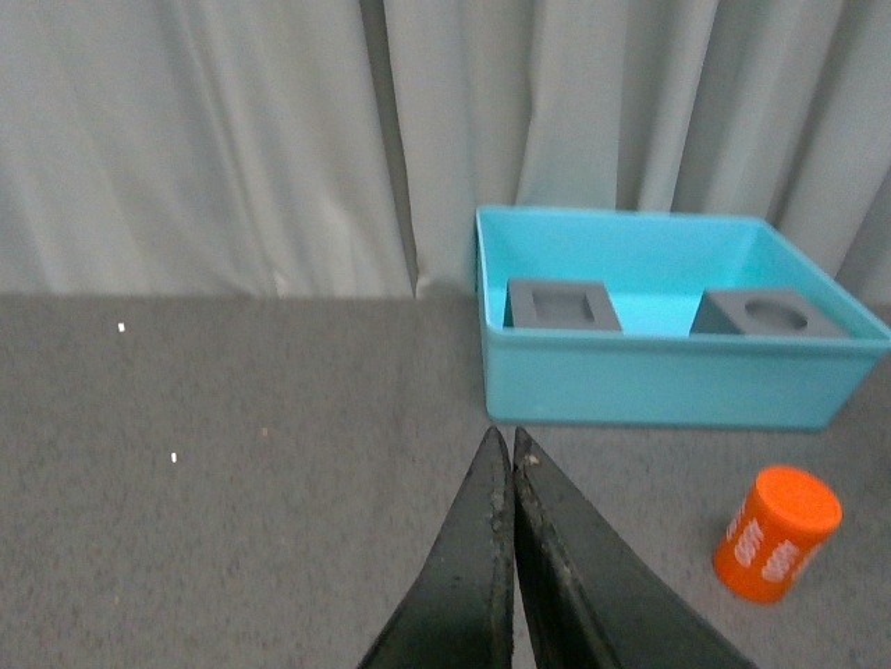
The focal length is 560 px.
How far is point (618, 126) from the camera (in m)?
0.555
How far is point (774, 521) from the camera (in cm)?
31.4
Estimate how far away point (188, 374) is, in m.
0.522
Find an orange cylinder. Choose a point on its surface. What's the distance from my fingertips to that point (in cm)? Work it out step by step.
Where the fingertips would meet: at (501, 444), depth ≈ 10.2 cm
Orange cylinder: at (790, 512), depth ≈ 31.3 cm
Forward = object depth - fingertip depth = 31.3 - 10.2 = 21.1 cm
Right of the fingertips ≈ 18.6 cm
Down from the fingertips ≈ 7.8 cm
Total distance = √(forward² + right² + down²) = √(21.1² + 18.6² + 7.8²) = 29.2 cm
